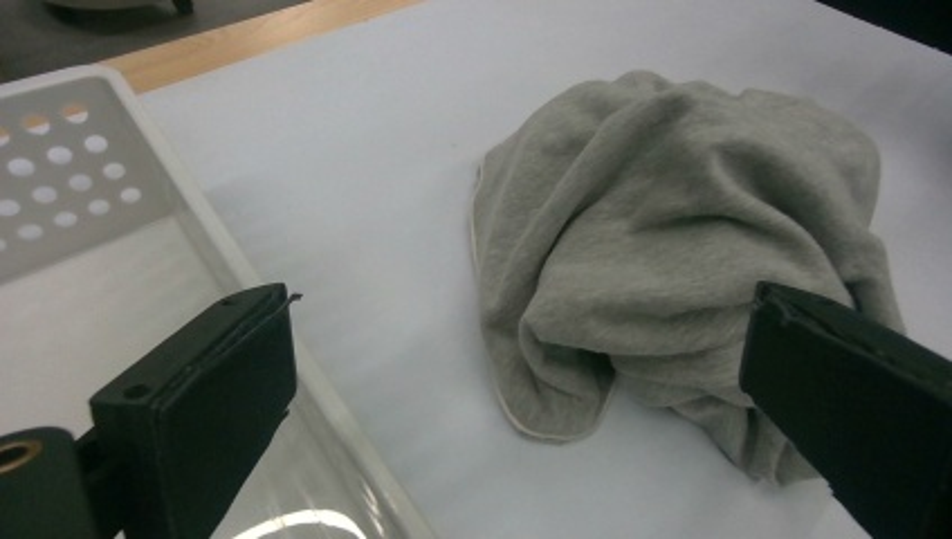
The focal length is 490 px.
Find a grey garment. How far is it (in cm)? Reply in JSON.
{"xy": [670, 194], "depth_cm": 17.1}
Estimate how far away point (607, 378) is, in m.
0.223
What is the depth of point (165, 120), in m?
0.324
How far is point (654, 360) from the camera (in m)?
0.175
